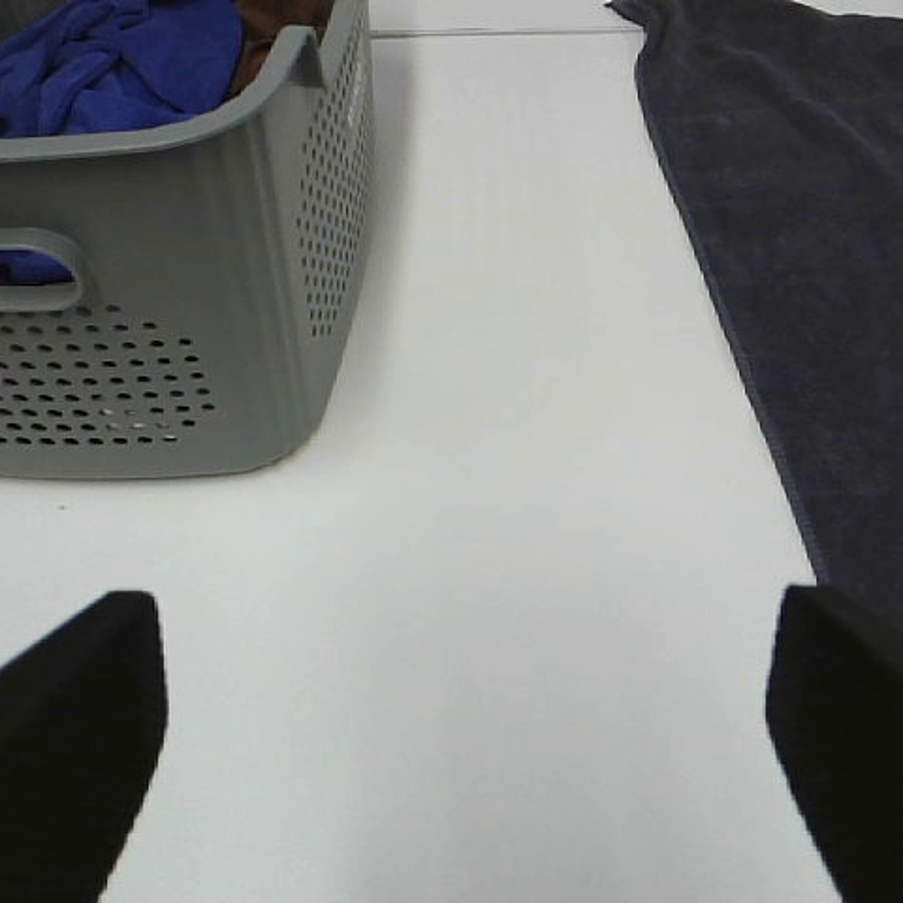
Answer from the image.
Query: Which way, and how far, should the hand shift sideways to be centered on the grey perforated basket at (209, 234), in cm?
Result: 8.5 cm left
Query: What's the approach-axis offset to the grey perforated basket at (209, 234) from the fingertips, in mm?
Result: 220 mm
